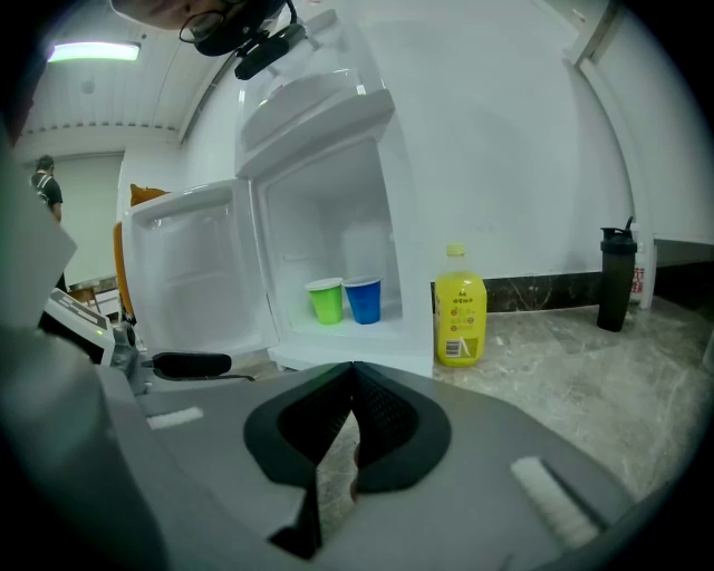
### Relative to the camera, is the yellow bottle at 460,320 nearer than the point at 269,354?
yes

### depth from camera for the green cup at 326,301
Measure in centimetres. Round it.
about 29 cm

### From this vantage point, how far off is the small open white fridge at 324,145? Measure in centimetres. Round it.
about 21 cm

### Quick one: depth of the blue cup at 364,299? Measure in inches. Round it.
about 11 in

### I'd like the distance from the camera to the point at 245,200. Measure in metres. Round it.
about 0.26 m

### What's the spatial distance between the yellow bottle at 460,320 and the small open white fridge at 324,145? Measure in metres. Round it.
about 0.32 m

